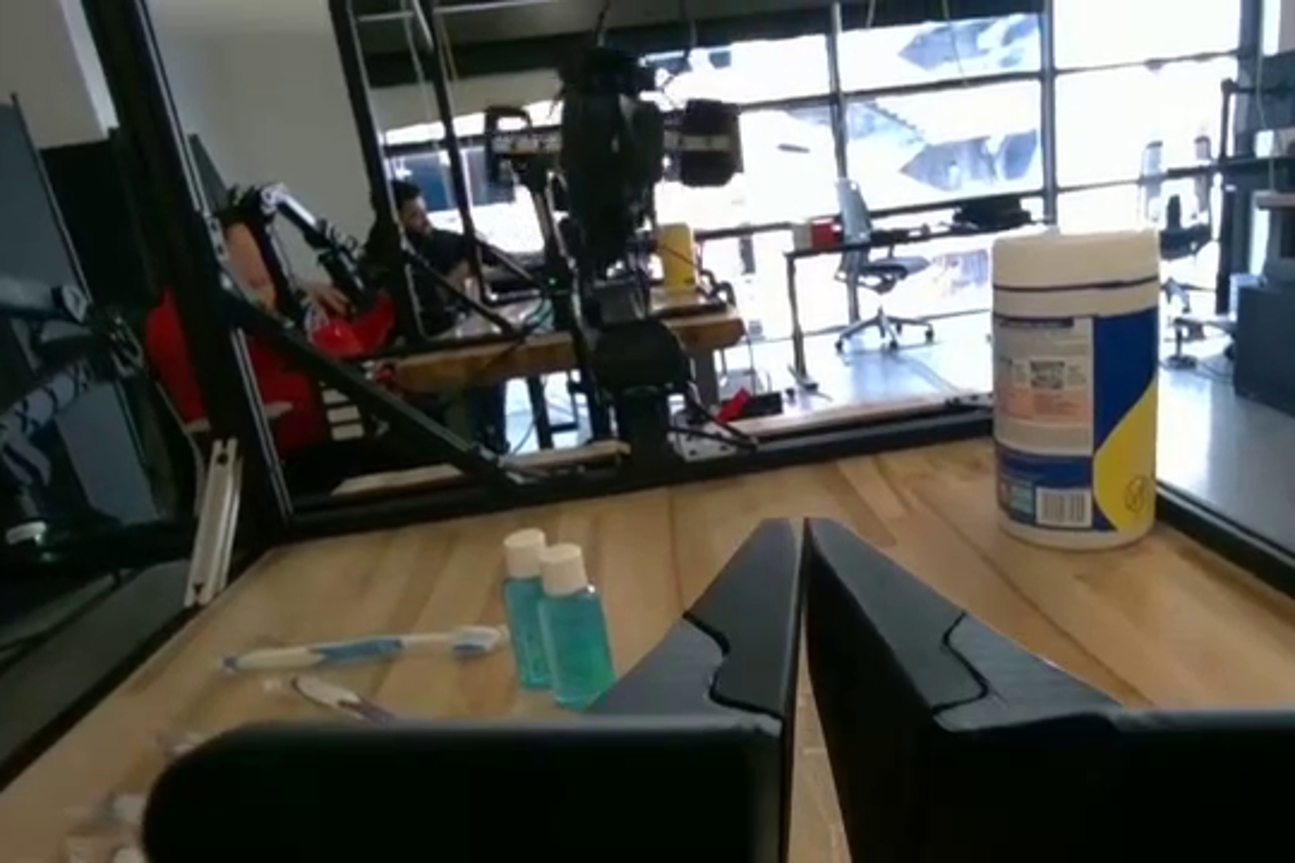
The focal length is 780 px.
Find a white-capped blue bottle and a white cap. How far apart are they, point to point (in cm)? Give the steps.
White-capped blue bottle: pixel (574, 602), depth ≈ 40.4 cm
White cap: pixel (526, 542), depth ≈ 42.9 cm
Difference in the image plane ≈ 4.2 cm
Depth difference = 42.9 - 40.4 = 2.5 cm
Total distance = sqrt(difference in the image plane^2 + depth difference^2) = sqrt(4.2^2 + 2.5^2) = 4.9 cm
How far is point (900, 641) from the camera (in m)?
0.070
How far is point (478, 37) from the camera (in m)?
4.081
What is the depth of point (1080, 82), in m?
4.250
